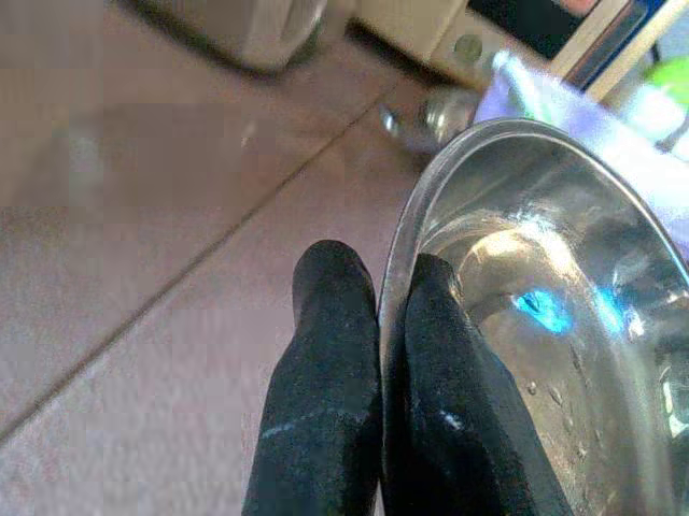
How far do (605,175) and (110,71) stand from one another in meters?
0.21

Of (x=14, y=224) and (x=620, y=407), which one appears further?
(x=620, y=407)

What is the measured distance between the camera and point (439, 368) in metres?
0.06

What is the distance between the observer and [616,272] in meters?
0.17

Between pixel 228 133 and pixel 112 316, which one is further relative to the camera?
pixel 228 133

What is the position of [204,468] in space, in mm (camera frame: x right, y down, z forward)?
(-38, 56, 114)

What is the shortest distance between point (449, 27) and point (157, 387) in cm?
29.9

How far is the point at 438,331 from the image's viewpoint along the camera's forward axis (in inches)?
2.59

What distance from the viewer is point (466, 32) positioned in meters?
0.30

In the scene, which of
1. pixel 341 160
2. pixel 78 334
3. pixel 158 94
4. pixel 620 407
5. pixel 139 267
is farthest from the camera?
pixel 341 160

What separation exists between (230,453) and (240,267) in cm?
6.6

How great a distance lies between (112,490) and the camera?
10.3 centimetres

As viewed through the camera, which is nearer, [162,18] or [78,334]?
[78,334]

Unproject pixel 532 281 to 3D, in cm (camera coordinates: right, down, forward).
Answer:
(6.9, 1.0, 16.1)

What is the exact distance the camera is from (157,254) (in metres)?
0.15

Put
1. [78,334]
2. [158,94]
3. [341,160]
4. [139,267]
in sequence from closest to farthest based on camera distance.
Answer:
[78,334], [139,267], [158,94], [341,160]

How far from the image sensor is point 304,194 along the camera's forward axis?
201 mm

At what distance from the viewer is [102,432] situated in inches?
4.31

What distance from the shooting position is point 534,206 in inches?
6.19

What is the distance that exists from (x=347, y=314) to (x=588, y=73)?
314mm

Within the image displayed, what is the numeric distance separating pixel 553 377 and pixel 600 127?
20.2 cm

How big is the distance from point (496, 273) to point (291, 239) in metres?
0.08

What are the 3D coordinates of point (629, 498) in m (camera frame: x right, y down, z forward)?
(0.098, 0.085, 0.150)
